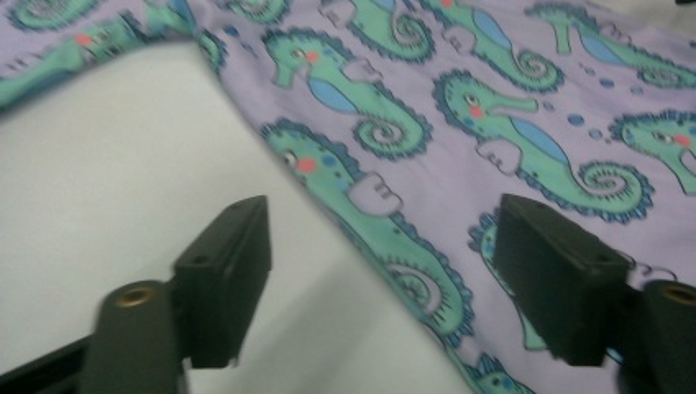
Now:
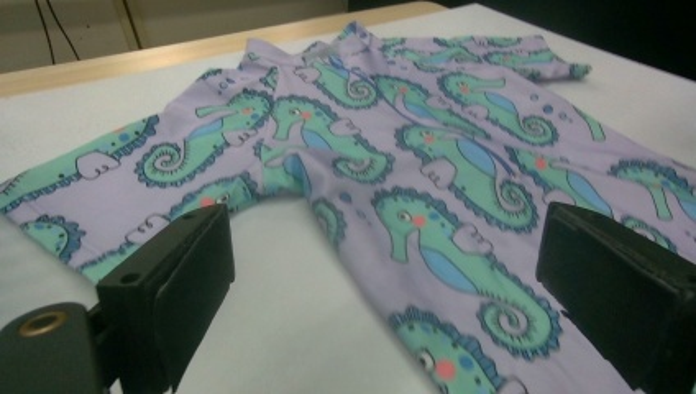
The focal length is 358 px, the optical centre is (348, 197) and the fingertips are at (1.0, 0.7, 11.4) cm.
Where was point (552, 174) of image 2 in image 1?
[457, 13]
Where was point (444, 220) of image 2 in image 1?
[337, 55]
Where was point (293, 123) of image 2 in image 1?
out of view
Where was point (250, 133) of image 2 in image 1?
out of view
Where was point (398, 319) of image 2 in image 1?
[267, 128]
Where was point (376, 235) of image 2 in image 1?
[261, 65]
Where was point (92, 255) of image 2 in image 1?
out of view
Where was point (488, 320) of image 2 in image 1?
[361, 133]
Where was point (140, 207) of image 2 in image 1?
[11, 47]
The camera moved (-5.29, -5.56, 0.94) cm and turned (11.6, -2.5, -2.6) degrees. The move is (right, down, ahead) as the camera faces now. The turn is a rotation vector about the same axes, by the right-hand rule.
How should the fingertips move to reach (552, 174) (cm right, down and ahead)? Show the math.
Same point in image 1: (457, 13)
Lens distortion: small
Corrected for the turn = (457, 13) rotated by (-11.6, 2.5, 2.6) degrees = (471, 100)
Parallax in x = 471 - 552 = -81 px
Pixels from centre = 471 - 348 = 123 px
Depth = (focal length · move right - pixels from centre · move ahead) / parallax = (358 · (-5.29) - 123 · 0.94) / (-81) = (-1893.82 - 115.62) / (-81) = -2009.44 / (-81) = 24.8 cm
Right of the camera = (x - centre x) · depth / focal length = (552 - 348) · 24.8 / 358 = 14.1 cm
Down from the camera = (y - centre y) · depth / focal length = (174 - 197) · 24.8 / 358 = -1.6 cm
Offset = (right, down, depth) - fingertips = (14.1, -1.6, 24.8) - (1.0, 0.7, 11.4) = (13.1, -2.3, 13.4) cm
If I closed now, would that point be between the fingertips? no
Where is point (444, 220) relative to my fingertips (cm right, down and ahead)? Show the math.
Same point in image 1: (337, 55)
Lens distortion: small
Corrected for the turn = (337, 55) rotated by (-11.6, 2.5, 2.6) degrees = (357, 134)
Parallax in x = 357 - 444 = -87 px
Pixels from centre = 357 - 348 = 9 px
Depth = (focal length · move right - pixels from centre · move ahead) / parallax = (358 · (-5.29) - 9 · 0.94) / (-87) = (-1893.82 - 8.46) / (-87) = -1902.28 / (-87) = 21.9 cm
Right of the camera = (x - centre x) · depth / focal length = (444 - 348) · 21.9 / 358 = 5.9 cm
Down from the camera = (y - centre y) · depth / focal length = (220 - 197) · 21.9 / 358 = 1.4 cm
Offset = (right, down, depth) - fingertips = (5.9, 1.4, 21.9) - (1.0, 0.7, 11.4) = (4.9, 0.7, 10.5) cm
If I closed now, would that point be between the fingertips? no
